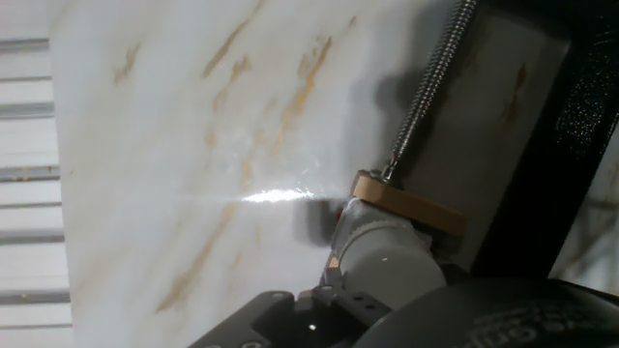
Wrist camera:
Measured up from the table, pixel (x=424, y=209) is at 28 millimetres.
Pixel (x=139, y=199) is 0 millimetres above the table.
